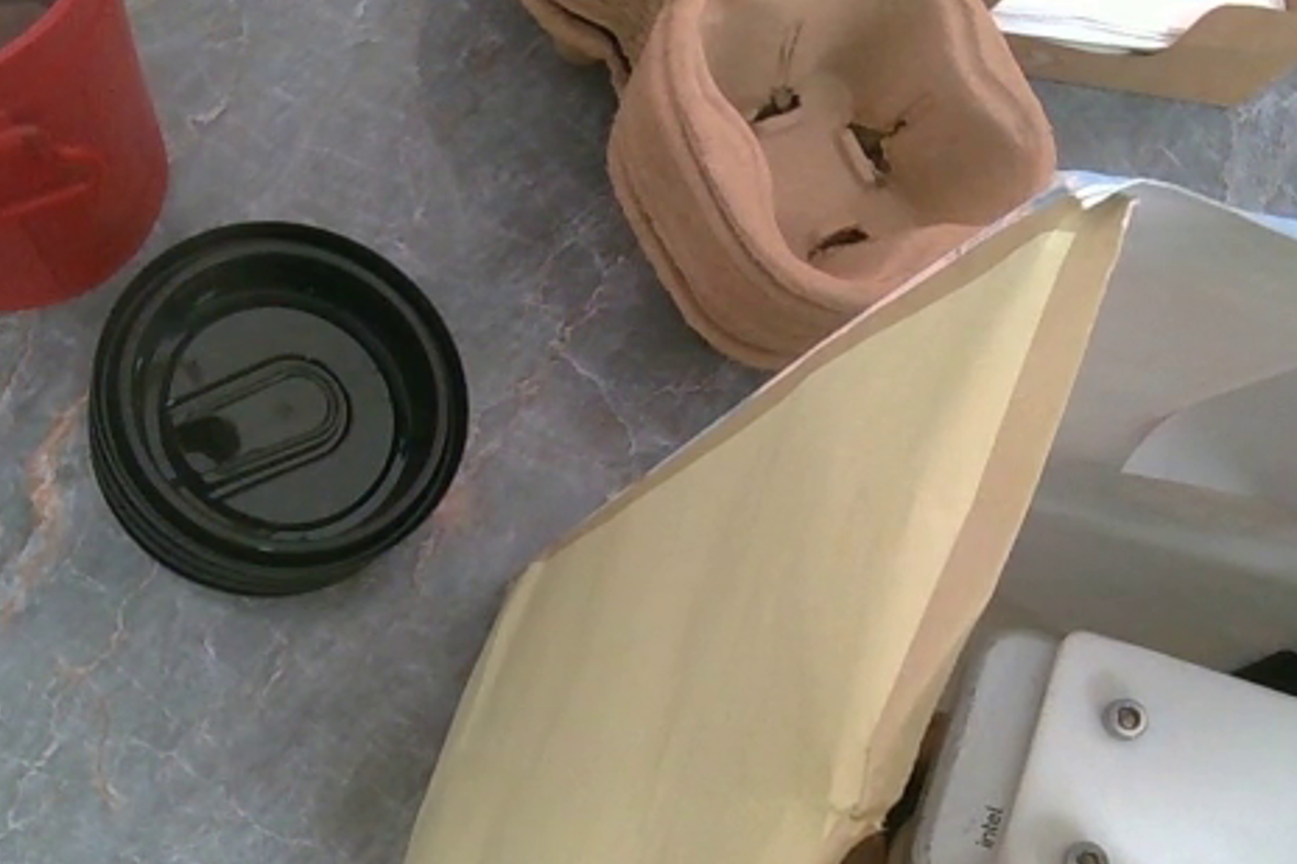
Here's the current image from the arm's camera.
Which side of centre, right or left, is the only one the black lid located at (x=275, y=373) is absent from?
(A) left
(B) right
B
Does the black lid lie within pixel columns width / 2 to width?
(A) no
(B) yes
A
